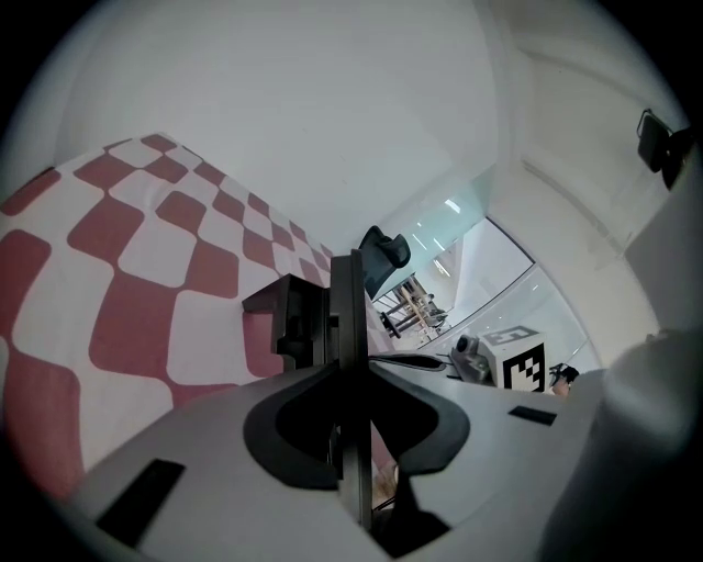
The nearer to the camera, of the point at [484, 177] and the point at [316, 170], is the point at [316, 170].
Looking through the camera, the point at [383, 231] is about 149 cm away.
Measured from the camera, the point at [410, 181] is 116 cm away.
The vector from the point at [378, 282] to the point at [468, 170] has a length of 139 cm.
